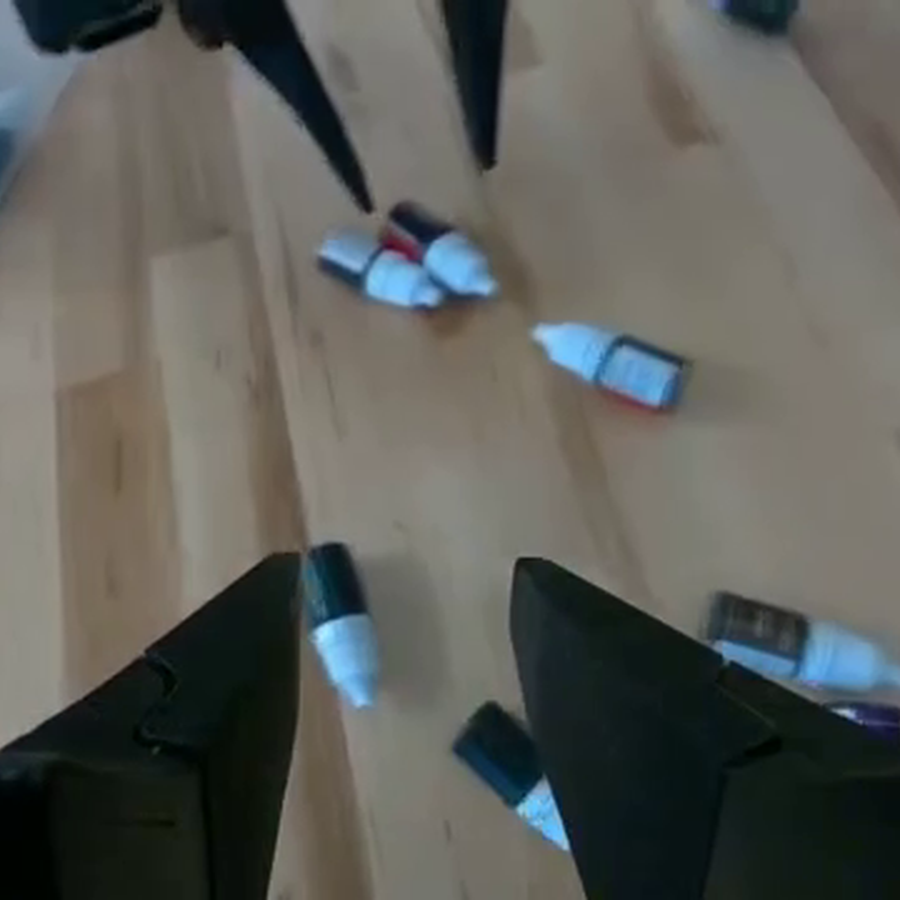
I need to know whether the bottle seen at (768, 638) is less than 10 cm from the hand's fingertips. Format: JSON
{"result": false}

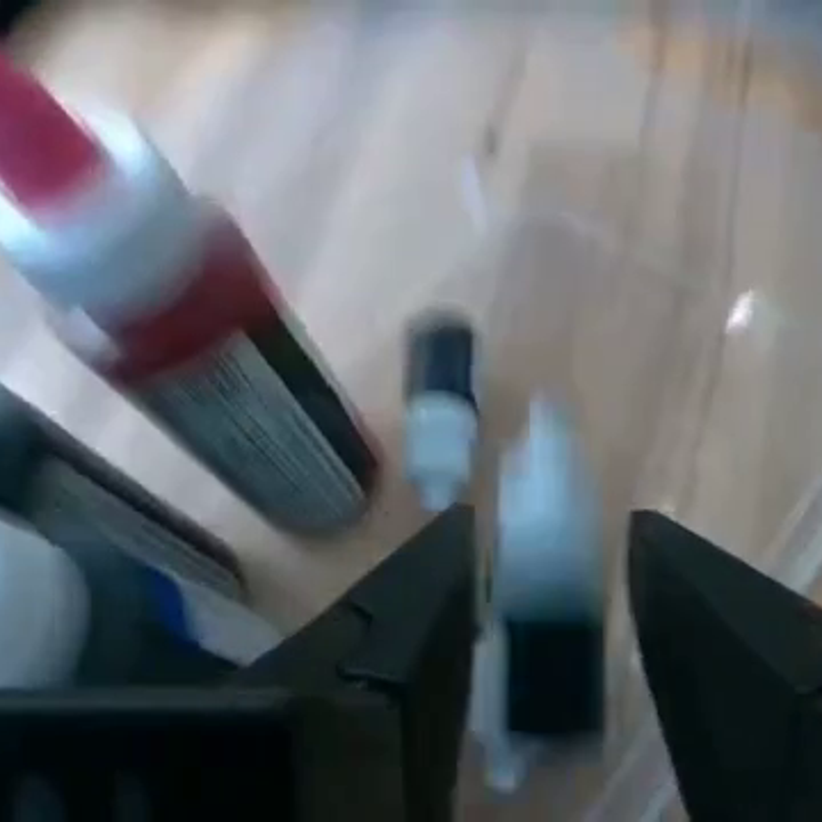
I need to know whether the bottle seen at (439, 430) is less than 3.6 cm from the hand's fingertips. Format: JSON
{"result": false}

